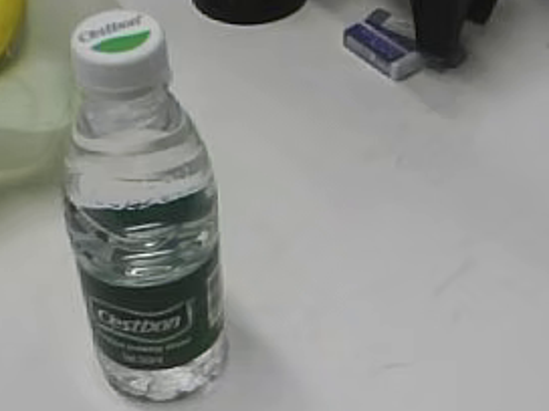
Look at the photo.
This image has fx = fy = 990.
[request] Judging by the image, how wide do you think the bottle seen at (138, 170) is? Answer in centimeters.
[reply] 5.6 cm
